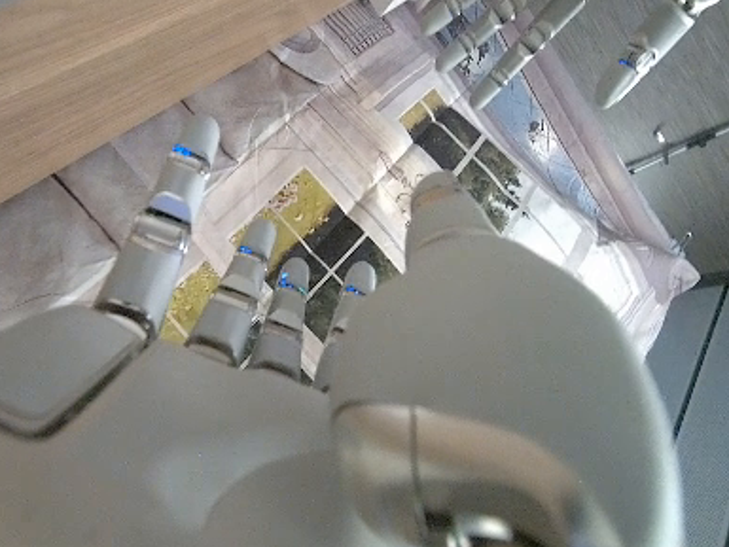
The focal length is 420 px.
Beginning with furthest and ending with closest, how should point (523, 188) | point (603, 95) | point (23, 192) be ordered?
point (523, 188) → point (23, 192) → point (603, 95)

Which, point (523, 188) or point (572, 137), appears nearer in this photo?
point (523, 188)

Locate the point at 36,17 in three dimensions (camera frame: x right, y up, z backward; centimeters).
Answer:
(-21.9, 15.8, -25.1)

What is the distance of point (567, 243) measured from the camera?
2.646 ft

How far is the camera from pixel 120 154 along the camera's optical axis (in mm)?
482

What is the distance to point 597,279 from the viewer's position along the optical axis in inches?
33.13

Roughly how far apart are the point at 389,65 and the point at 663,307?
73.4 cm

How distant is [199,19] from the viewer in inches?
16.06

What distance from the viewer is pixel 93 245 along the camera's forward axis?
453mm

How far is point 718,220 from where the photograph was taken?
195.0 centimetres

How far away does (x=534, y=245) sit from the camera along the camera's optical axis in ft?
2.481

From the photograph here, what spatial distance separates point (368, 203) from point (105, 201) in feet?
1.147

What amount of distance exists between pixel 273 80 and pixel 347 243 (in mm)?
252

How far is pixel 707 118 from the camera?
176.7 centimetres

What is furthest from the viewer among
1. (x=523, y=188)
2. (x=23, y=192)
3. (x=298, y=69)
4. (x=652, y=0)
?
(x=652, y=0)

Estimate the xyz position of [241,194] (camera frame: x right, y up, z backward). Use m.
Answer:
(-0.169, 0.100, -0.551)

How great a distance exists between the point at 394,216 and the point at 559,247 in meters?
0.331

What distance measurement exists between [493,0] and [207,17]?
0.274 metres

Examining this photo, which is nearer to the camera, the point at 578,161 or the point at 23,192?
the point at 23,192

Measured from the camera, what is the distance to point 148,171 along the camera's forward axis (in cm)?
49.8

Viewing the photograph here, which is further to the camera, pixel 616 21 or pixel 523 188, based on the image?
pixel 616 21

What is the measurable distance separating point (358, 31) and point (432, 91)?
0.543 ft

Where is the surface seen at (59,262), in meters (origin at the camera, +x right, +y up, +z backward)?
(-0.348, 0.012, -0.433)
